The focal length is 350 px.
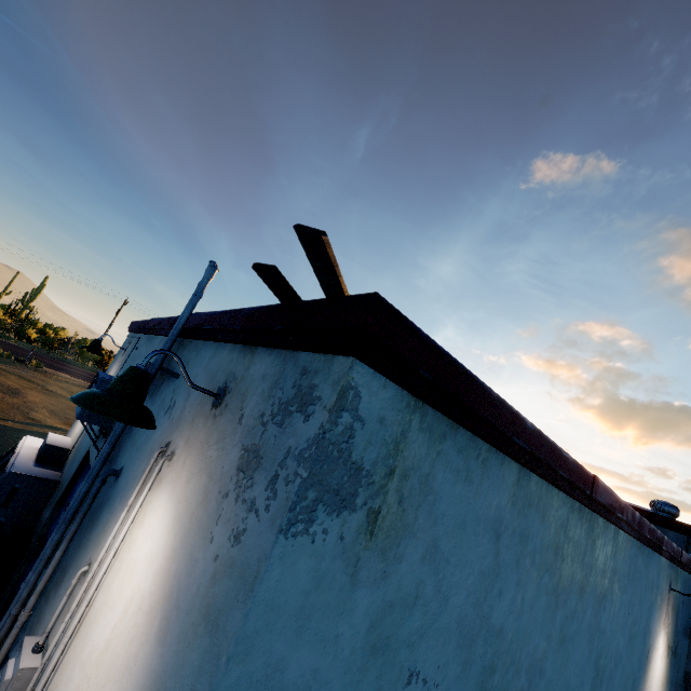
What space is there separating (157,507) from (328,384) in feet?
5.16

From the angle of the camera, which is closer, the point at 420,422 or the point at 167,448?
the point at 420,422

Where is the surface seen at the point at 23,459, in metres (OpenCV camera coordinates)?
(-4.98, 1.76, 5.34)

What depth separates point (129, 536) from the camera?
230cm

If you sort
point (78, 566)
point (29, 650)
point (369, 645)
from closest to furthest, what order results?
point (369, 645) < point (29, 650) < point (78, 566)

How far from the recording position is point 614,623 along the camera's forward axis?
3.95 meters

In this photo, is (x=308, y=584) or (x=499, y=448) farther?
(x=499, y=448)

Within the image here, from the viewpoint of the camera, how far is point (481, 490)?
2.12 meters

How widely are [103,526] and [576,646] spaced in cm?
434

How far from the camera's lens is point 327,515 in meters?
1.42

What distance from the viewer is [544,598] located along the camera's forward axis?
9.02 ft

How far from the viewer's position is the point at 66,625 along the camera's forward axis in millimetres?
2266

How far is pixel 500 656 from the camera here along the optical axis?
2350 mm

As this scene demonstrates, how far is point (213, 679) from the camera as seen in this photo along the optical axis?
1172 mm

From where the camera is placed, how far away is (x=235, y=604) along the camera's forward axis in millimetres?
1267

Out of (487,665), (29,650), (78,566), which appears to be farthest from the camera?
(78,566)

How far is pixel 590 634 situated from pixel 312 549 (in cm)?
389

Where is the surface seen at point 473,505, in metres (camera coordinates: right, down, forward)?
(0.77, 0.96, 2.07)

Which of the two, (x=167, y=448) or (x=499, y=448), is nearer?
(x=499, y=448)

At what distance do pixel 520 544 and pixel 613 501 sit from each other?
1.74 meters

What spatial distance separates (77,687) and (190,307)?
3023mm

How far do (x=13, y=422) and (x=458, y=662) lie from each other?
628 inches

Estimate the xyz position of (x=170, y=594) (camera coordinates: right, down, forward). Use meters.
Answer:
(-0.82, 1.16, 1.61)
